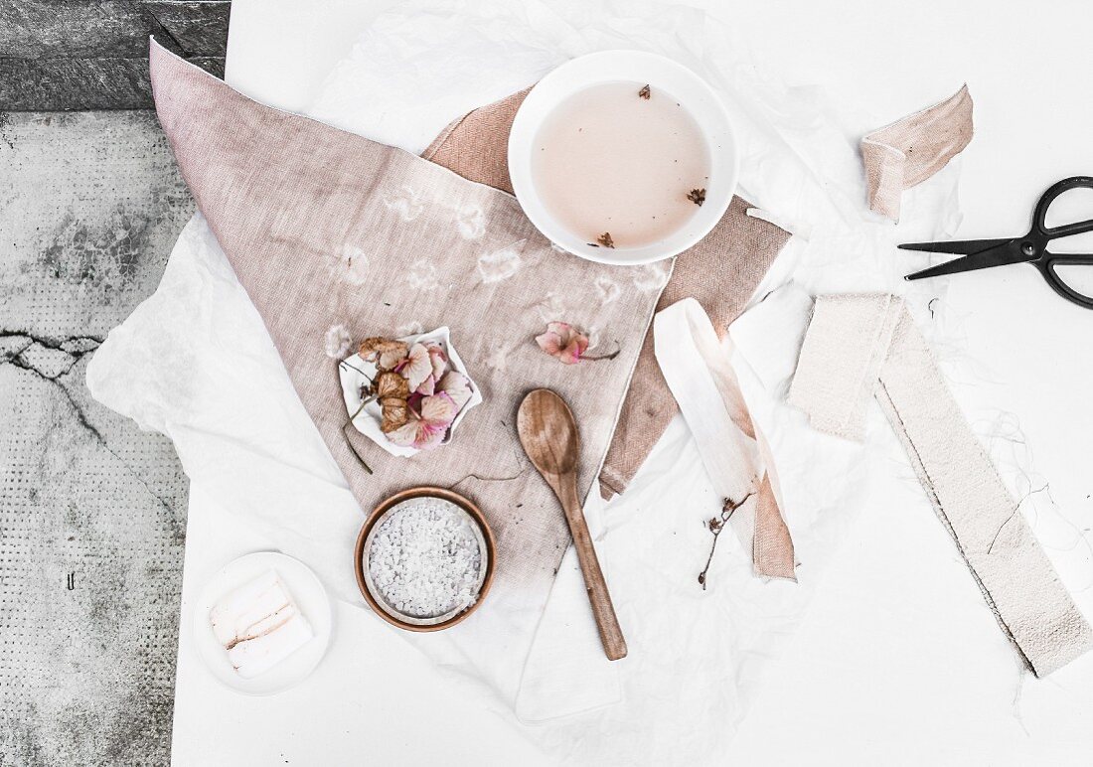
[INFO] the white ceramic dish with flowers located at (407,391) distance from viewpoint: 59.8 cm.
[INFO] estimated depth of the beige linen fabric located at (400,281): 63.6 cm.
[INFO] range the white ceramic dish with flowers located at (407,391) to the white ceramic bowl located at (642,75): 25.7 cm.
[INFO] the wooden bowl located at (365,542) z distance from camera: 59.6 cm.
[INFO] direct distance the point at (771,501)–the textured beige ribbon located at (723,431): 5.5 cm.
